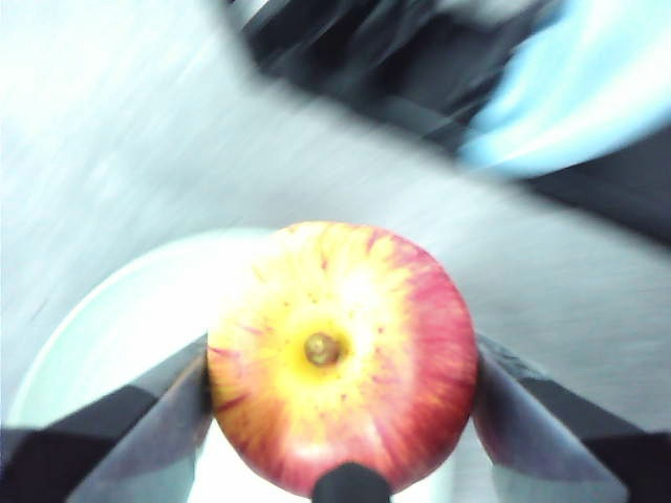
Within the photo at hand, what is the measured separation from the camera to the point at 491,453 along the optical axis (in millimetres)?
117

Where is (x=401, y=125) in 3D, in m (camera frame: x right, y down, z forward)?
(0.035, -0.078, 0.294)

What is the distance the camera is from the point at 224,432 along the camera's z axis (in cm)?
11.4

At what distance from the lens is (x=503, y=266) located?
0.850ft

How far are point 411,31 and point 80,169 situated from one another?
245 millimetres

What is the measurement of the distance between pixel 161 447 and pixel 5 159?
0.340 meters

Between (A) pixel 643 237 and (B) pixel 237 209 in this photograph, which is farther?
(B) pixel 237 209

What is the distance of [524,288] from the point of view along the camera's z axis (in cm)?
25.2

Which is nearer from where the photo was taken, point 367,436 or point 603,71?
point 367,436

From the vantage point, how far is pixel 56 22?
0.407 metres

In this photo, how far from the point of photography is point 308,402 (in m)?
0.108

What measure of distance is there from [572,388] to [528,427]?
13 mm

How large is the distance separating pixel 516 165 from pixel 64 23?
1.334 feet

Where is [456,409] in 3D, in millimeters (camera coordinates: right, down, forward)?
(26, 37, 111)

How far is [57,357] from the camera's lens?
269 mm

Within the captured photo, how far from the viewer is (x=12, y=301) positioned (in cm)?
29.0

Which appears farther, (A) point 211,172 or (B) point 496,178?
(A) point 211,172

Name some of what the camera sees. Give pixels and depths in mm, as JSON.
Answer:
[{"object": "green plate", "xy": [136, 304], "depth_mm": 278}, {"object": "apple", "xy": [341, 353], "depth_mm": 112}]
